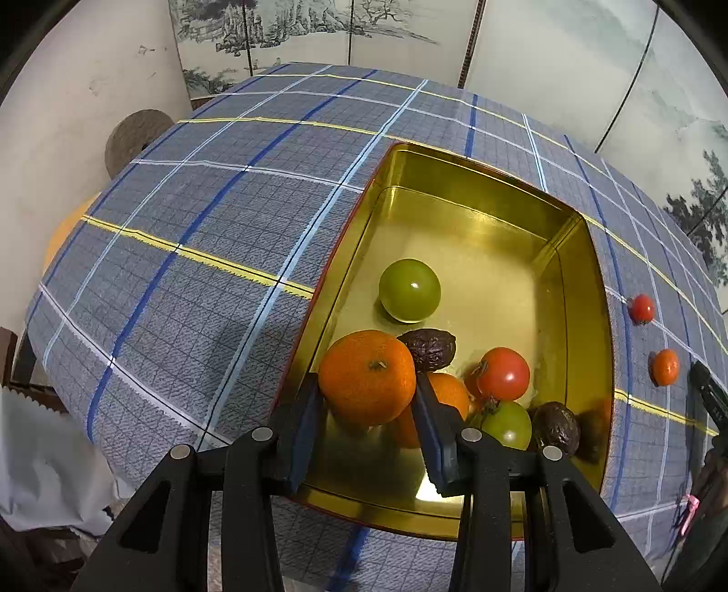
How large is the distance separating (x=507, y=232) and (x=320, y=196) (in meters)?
0.165

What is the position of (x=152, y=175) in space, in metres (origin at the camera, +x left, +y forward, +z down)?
(0.260, 0.237, -0.162)

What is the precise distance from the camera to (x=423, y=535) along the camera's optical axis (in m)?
0.079

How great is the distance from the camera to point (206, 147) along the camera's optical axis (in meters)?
0.259

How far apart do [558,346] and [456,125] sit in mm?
313

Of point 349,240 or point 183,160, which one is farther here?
point 183,160

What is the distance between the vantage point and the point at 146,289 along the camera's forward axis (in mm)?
172

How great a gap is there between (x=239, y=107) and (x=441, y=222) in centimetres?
36.3

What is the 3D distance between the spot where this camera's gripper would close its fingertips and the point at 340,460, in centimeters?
4.9

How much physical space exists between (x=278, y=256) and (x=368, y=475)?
0.507 ft

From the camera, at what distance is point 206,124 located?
291 mm

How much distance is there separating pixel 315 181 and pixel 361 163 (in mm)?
52

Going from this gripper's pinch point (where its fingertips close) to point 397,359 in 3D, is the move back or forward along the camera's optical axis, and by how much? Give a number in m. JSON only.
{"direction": "back", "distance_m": 0.028}

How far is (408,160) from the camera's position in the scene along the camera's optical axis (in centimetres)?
19.8

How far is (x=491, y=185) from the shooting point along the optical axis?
0.638 feet

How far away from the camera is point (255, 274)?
0.603ft

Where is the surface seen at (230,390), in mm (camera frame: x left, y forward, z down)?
(80, 147, 49)

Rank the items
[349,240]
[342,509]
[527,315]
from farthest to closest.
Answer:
1. [527,315]
2. [349,240]
3. [342,509]

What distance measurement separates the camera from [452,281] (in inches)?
7.48

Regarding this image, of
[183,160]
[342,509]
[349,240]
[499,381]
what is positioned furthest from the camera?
[183,160]

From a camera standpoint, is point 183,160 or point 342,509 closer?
point 342,509

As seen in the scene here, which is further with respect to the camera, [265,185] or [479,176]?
[265,185]

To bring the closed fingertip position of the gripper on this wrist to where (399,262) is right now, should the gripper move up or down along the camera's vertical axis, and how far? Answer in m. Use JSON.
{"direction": "up", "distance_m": 0.061}

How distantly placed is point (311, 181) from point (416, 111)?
22.3 cm

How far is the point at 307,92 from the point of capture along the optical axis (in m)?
0.339

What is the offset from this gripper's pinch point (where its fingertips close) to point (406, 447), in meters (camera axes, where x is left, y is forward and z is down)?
(-0.023, 0.006, 0.040)

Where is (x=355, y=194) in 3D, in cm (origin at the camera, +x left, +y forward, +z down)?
(0.9, 22.5, -9.7)
